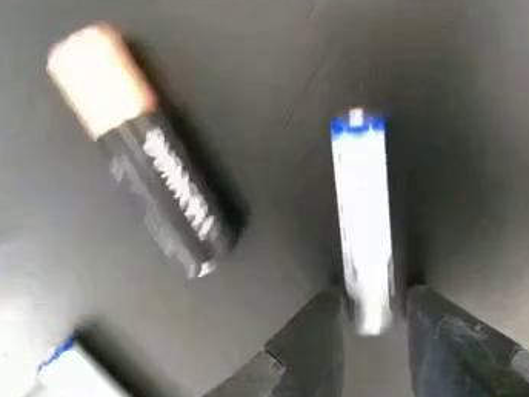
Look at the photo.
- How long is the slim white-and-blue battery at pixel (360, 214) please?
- Around 1.9 in
